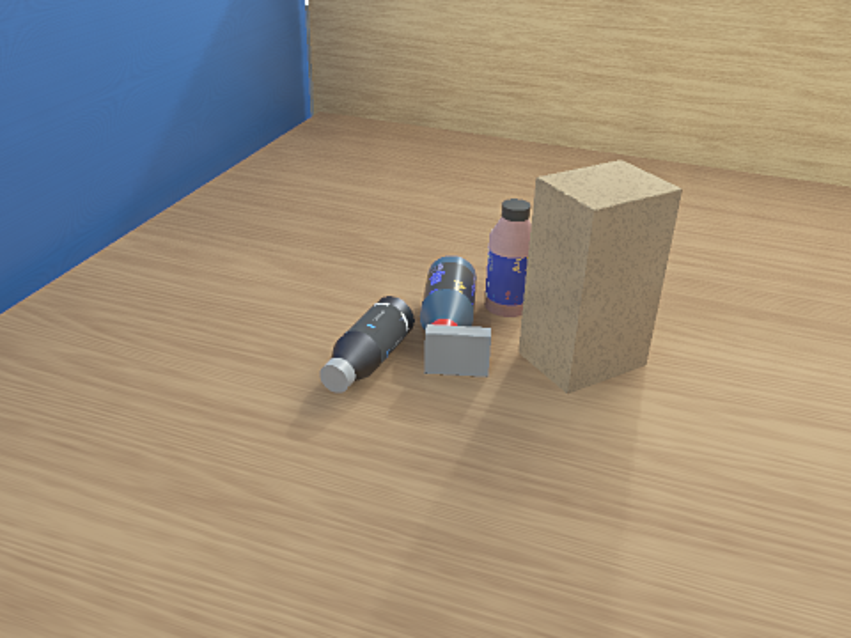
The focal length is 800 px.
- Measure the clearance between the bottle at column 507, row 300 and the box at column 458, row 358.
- 10.0 centimetres
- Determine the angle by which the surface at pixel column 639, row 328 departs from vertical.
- 0°
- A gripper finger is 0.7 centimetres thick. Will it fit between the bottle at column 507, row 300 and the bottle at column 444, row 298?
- yes
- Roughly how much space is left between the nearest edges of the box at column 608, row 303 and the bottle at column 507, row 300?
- 5.8 centimetres
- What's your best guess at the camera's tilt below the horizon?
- 32°
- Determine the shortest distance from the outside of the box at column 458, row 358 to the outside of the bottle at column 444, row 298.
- 0.6 centimetres
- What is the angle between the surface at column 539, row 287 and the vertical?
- 0°
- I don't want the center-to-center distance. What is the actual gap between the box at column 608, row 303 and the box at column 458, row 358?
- 4.2 centimetres
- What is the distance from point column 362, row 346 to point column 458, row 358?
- 9.4 centimetres
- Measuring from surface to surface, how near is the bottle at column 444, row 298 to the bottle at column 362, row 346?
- 0.6 centimetres
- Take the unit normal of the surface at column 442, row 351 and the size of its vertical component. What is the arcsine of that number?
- 0°
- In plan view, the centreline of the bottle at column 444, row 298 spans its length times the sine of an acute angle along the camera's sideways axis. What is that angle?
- 5°
